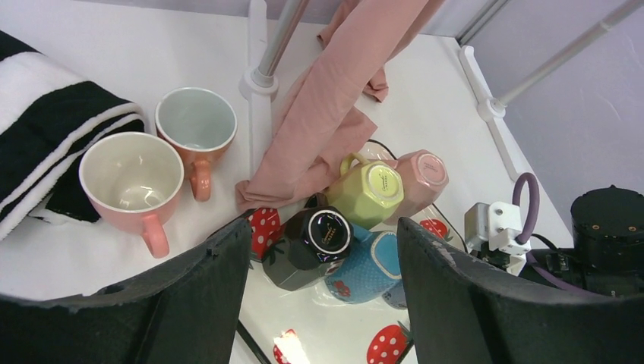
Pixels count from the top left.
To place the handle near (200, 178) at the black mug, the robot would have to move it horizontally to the right in the image.
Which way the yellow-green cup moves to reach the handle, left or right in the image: left.
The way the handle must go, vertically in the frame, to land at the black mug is down.
